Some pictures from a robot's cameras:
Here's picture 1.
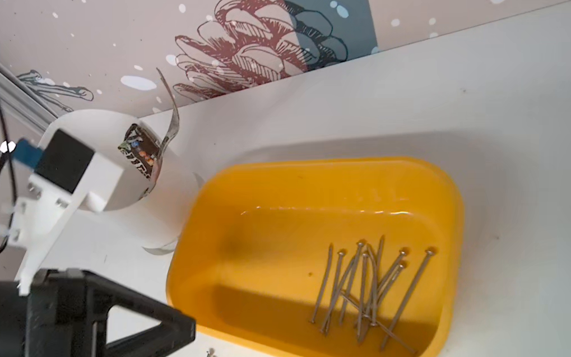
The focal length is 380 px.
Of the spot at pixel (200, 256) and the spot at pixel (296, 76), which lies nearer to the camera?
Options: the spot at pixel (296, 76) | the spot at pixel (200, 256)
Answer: the spot at pixel (200, 256)
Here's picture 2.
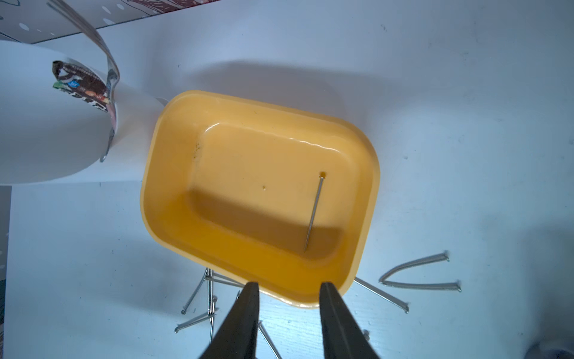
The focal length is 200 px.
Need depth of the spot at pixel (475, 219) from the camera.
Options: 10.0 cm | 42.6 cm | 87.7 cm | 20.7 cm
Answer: 20.7 cm
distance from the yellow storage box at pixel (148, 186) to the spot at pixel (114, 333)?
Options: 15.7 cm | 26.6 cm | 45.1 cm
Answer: 26.6 cm
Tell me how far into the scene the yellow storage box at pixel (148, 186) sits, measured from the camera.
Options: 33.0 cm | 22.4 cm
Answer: 22.4 cm
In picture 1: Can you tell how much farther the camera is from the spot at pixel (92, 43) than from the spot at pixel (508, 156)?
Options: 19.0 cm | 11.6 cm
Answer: 19.0 cm
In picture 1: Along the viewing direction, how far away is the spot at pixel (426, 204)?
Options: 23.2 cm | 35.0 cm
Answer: 35.0 cm
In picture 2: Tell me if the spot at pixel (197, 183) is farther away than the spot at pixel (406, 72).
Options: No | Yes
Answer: Yes
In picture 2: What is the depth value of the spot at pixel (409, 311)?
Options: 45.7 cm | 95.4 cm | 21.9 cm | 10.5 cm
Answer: 21.9 cm
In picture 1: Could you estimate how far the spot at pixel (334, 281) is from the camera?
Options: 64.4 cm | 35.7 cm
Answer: 35.7 cm
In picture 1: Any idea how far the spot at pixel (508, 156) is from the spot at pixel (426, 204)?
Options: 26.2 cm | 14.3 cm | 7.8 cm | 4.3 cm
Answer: 7.8 cm
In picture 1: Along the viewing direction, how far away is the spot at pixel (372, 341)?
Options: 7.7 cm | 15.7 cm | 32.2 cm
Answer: 32.2 cm
